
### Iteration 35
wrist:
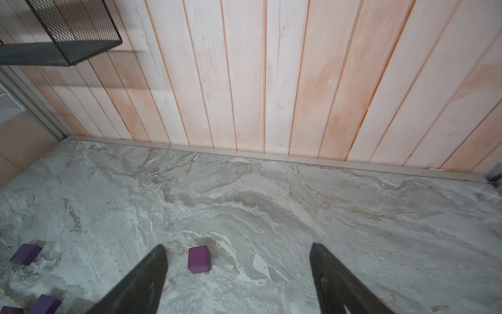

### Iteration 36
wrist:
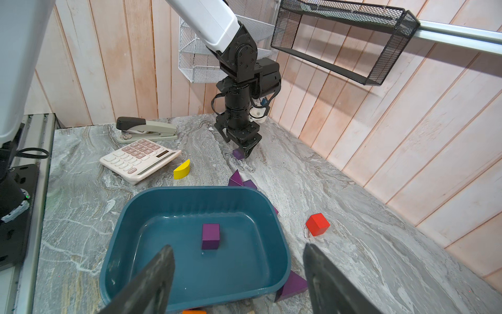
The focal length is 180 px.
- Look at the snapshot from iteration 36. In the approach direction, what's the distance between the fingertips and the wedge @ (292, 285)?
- About 3.7 inches
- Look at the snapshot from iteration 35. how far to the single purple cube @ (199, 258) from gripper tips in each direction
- 2.7 inches left, 6.9 inches down and 4.7 inches forward
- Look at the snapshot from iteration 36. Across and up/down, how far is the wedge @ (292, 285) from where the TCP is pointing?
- 3.1 inches right and 7.8 inches down
